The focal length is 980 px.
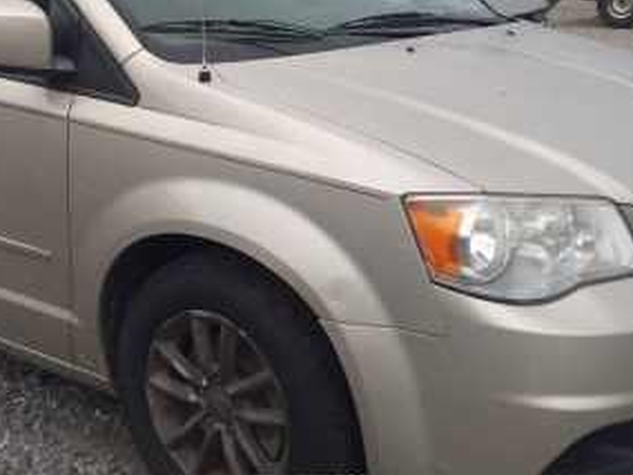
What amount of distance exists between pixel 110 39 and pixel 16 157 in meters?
0.45

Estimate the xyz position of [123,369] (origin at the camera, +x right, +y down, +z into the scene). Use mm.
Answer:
(-523, 356, 2639)

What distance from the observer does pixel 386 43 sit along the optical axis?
9.39ft

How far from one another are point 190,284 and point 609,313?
0.96m

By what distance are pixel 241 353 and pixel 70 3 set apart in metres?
1.04

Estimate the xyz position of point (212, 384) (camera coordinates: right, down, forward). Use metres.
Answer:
(-0.26, 0.37, 2.47)

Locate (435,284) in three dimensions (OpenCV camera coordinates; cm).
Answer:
(25, 10, 208)

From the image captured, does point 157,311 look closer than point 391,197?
No

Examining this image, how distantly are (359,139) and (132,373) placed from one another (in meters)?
0.94

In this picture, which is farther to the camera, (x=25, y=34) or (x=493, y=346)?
(x=25, y=34)

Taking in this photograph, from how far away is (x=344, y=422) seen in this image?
2.27 metres

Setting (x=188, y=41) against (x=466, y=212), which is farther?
(x=188, y=41)

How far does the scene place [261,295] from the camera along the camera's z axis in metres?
2.28

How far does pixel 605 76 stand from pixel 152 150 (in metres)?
1.34

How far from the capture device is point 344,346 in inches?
85.8

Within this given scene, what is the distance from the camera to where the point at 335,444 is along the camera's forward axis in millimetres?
2272

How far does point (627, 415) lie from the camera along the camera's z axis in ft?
6.99

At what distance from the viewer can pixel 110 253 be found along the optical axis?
2.54m

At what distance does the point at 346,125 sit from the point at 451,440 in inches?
28.6

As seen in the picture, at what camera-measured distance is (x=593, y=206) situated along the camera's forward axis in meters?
2.15

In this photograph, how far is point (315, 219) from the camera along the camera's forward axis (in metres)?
2.19
